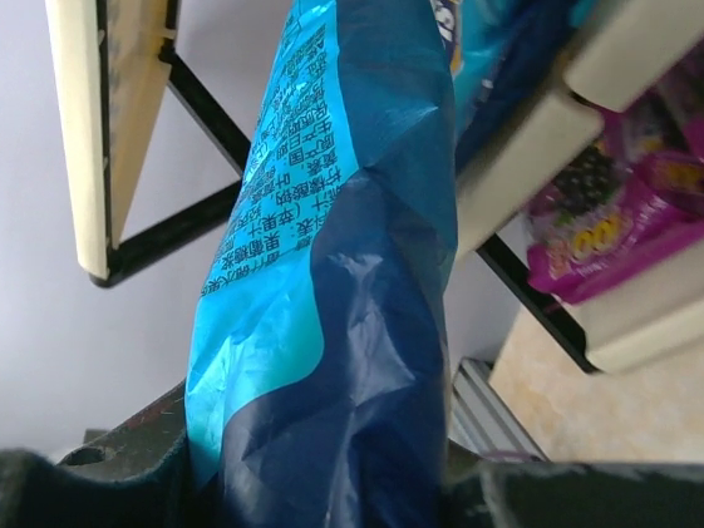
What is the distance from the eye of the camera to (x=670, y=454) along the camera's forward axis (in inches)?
16.16

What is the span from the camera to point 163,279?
579 mm

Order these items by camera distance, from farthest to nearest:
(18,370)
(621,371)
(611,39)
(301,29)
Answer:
(18,370)
(621,371)
(611,39)
(301,29)

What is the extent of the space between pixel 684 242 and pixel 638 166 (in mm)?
60

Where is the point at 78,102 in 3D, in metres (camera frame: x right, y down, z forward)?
(-0.121, -0.072, 0.229)

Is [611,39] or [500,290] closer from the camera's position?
[611,39]

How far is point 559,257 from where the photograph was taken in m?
0.442

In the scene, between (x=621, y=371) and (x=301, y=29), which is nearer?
(x=301, y=29)

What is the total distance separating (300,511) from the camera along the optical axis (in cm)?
6.4

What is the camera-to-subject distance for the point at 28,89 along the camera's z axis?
0.492 metres

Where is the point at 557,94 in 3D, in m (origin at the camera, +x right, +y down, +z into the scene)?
(0.083, -0.069, 0.230)

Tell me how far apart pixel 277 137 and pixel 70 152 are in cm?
20.3

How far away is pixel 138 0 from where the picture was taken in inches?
12.26

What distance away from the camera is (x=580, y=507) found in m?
0.033

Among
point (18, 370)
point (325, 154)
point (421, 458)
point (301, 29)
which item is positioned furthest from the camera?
point (18, 370)

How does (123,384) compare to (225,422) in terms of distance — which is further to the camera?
(123,384)

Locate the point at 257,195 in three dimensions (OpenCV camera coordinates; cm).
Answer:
(-1.7, -1.3, 9.8)

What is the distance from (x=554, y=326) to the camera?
18.95 inches

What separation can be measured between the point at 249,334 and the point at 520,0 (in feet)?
0.615

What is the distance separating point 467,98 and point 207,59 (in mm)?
348

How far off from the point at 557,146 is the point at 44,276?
52.0cm

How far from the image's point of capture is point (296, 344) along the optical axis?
7.3 centimetres

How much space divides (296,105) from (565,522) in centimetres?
9.2
